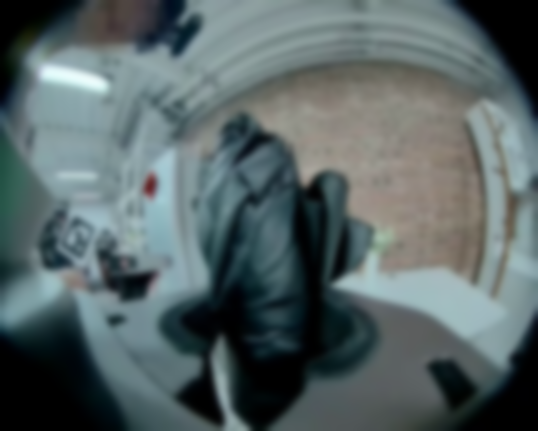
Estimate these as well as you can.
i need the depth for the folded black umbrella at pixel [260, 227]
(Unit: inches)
The depth is 2.8 inches.
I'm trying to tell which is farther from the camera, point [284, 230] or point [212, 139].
Point [212, 139] is farther.
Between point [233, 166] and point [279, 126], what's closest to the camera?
Point [233, 166].
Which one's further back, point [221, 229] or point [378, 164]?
point [378, 164]
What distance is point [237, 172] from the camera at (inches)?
2.9 inches or so.
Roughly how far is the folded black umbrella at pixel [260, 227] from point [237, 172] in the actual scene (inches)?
approx 1.4 inches
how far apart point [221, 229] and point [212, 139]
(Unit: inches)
I get 59.0 inches.
